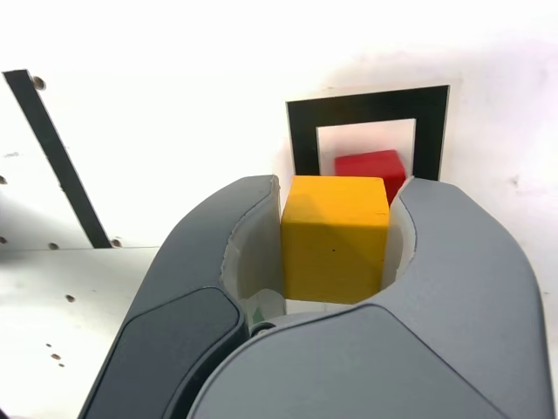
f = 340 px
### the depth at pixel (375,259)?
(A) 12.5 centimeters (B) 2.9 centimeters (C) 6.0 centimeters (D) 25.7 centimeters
A

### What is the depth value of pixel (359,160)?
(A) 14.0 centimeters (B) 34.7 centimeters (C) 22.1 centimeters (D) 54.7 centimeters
C

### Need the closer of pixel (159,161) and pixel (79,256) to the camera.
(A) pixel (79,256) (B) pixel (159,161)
B

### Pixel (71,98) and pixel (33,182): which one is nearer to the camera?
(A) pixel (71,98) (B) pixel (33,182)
A

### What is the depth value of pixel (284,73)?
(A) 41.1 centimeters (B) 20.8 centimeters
B

